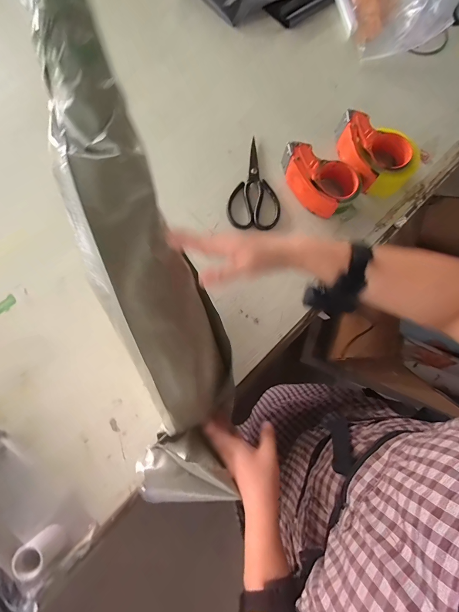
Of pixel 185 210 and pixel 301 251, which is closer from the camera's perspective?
pixel 301 251

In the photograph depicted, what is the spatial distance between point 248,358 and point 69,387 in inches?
12.10

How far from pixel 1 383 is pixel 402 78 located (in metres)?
1.117

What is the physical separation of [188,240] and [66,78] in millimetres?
284

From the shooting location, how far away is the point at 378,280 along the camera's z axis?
0.348 metres

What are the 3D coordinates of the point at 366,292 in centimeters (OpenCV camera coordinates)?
(17.2, -1.7, 37.5)

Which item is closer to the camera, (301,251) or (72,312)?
(301,251)

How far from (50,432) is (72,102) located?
1.578 ft

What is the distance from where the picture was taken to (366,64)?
2.420 feet

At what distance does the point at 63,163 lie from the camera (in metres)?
0.359

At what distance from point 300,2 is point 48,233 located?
32.35 inches

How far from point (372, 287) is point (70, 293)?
499 mm

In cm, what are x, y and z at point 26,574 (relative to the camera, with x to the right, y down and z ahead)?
(-26.2, 34.7, 38.5)

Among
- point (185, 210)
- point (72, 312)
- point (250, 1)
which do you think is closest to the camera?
point (72, 312)

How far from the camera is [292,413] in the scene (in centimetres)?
71.0

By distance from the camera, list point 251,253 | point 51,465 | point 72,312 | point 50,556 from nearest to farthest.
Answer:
point 251,253
point 50,556
point 51,465
point 72,312

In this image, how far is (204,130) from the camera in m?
0.663

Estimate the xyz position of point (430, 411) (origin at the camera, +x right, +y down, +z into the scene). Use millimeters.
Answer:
(684, 362, 1019)

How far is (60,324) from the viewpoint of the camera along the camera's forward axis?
1.737ft

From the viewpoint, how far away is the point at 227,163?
0.630m

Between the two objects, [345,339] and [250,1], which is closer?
[250,1]

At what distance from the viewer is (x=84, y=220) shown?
360mm

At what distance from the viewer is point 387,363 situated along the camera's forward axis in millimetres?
852
